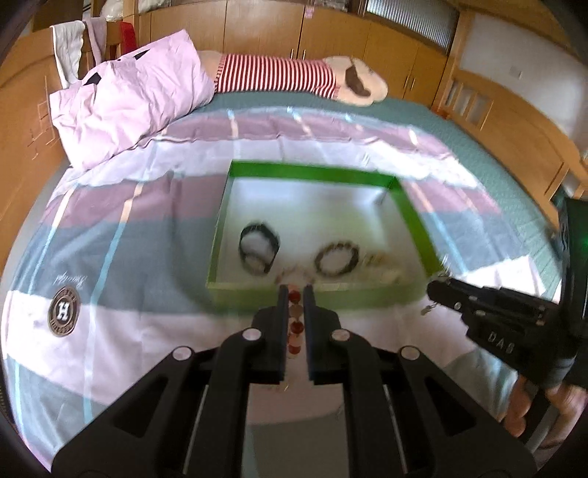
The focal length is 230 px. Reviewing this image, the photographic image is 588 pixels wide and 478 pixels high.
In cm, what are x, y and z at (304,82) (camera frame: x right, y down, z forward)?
(4.3, -64.0, 80.3)

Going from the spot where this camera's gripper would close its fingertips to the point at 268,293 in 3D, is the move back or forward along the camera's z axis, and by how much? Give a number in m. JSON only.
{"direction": "forward", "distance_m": 0.074}

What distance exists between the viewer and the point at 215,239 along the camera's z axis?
0.227 metres

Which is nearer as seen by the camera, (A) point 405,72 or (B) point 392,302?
(B) point 392,302

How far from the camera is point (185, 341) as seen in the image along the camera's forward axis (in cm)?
21.1

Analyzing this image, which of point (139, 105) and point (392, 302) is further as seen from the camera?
point (139, 105)

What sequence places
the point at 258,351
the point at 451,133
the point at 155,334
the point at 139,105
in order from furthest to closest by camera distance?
the point at 451,133 → the point at 139,105 → the point at 155,334 → the point at 258,351

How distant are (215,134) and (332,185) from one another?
345 millimetres

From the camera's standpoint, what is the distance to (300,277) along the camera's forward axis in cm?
28.3

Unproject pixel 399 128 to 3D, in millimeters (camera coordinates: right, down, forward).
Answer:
(364, -369, 665)

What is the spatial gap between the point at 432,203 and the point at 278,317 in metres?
0.482

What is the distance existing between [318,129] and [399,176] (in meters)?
0.259

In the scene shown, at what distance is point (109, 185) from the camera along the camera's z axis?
1.133 feet

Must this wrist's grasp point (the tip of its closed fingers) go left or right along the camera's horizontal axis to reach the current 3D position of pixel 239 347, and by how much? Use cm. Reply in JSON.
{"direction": "left", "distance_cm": 1.9}

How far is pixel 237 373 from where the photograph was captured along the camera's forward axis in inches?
2.29

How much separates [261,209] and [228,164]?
145mm

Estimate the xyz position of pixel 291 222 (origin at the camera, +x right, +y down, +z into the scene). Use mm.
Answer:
(-5, -18, 344)

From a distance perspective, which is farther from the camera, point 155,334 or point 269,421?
point 155,334

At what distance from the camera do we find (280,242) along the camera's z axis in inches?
12.47

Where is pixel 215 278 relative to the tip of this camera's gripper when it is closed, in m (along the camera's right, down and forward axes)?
(-0.083, 0.012, 0.096)

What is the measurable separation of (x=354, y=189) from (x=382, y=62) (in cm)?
118.5

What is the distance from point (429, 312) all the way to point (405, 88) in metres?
1.458

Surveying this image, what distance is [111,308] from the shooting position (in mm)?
210

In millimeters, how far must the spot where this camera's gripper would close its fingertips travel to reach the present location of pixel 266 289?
73

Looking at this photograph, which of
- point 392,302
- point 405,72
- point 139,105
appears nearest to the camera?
point 392,302

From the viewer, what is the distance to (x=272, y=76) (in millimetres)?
761

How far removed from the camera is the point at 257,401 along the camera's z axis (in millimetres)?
183
